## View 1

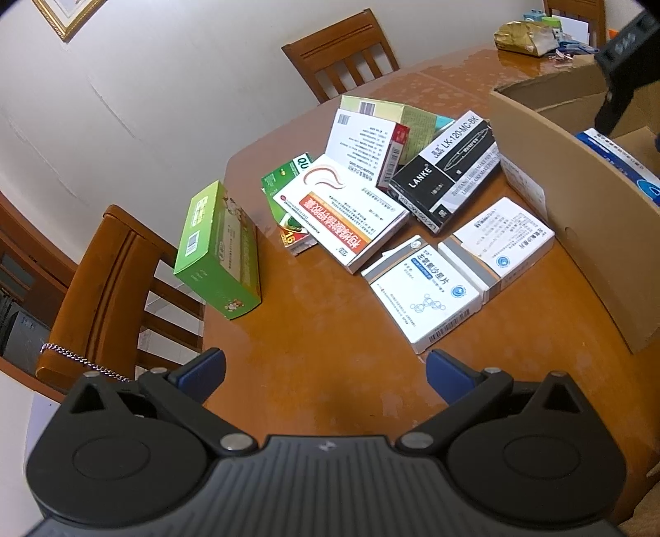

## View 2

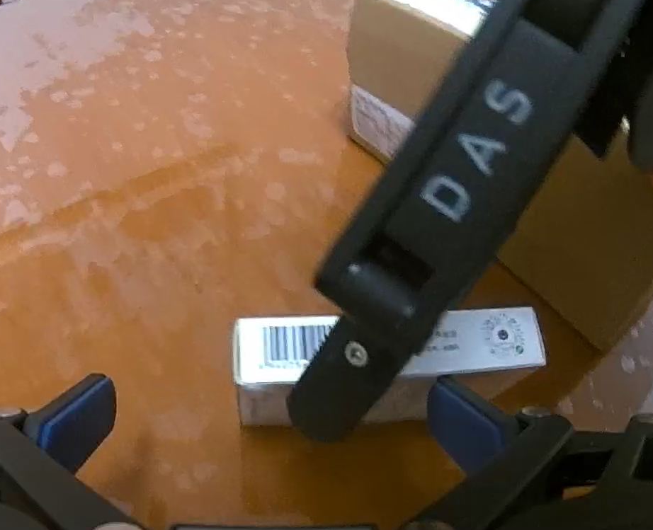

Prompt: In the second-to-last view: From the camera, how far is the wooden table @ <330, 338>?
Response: 10 inches.

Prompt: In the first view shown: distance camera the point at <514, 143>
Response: 8 inches.

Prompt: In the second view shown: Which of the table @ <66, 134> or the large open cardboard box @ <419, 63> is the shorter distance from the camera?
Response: The large open cardboard box.

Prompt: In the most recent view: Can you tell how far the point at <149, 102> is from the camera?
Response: 14 inches.

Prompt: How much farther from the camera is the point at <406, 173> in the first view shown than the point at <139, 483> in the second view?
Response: 3 inches.

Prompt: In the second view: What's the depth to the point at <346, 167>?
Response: 12 inches.

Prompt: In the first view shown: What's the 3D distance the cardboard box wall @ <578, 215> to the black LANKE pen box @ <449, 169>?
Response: 5 inches.

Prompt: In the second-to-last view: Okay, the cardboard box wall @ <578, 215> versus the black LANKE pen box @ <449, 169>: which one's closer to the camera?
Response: The cardboard box wall.

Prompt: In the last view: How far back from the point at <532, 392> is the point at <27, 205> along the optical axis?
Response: 2 inches.

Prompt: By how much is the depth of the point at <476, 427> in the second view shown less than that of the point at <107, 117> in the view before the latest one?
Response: 28 inches.

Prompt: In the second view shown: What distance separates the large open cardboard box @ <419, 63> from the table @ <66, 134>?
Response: 9 inches.

